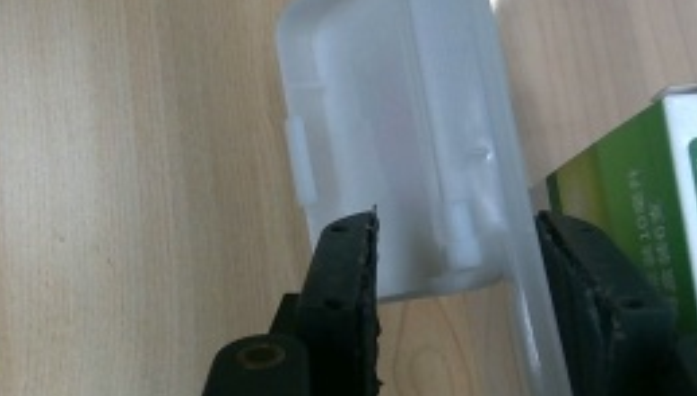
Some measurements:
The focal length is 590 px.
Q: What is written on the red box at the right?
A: The box at the right is green and white, not red, and its printing is too blurry to read.
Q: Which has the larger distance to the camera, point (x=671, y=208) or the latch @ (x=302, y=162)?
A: The latch @ (x=302, y=162).
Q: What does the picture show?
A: A black two-fingered gripper is positioned over a translucent plastic container on a wooden surface, with a green and white box to the right.
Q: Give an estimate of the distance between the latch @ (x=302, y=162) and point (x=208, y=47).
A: 76 mm.
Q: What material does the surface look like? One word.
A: Wood
